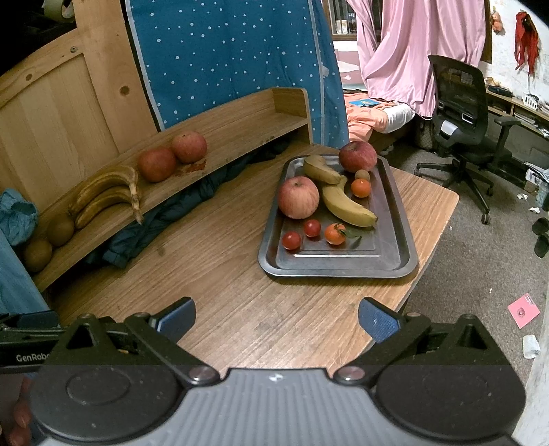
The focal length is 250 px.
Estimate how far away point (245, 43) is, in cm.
44.3
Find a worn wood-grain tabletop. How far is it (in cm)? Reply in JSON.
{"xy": [223, 302], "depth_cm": 30.0}
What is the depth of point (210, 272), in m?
0.338
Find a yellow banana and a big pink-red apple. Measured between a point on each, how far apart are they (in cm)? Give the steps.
Yellow banana: pixel (347, 205), depth ≈ 35.0 cm
Big pink-red apple: pixel (297, 197), depth ≈ 35.2 cm
Offset across the image ≈ 7.2 cm
Depth offset = 35.2 - 35.0 = 0.2 cm
Total distance = √(offset across the image² + depth offset²) = √(7.2² + 0.2²) = 7.2 cm
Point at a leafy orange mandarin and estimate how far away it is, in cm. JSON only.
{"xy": [334, 234], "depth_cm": 32.4}
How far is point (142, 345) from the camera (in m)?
0.064
